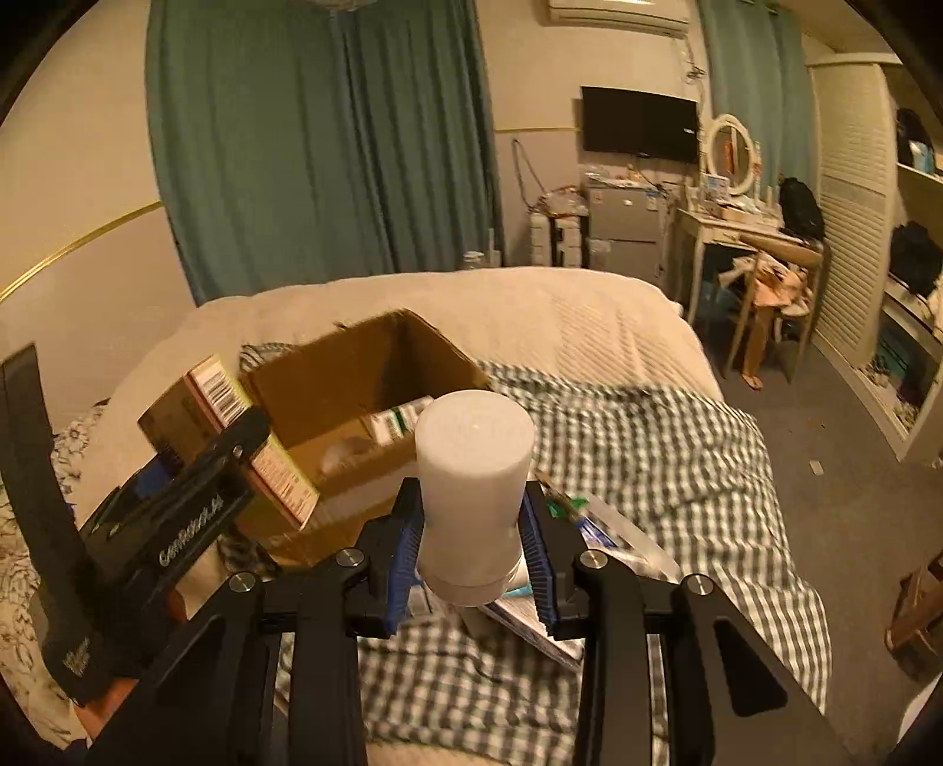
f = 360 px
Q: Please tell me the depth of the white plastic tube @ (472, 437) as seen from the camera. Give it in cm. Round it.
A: 10cm
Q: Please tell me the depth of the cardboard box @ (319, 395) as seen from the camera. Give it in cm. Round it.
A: 49cm
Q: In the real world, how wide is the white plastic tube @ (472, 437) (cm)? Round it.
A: 3cm
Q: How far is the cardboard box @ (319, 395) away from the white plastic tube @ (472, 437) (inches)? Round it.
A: 18in
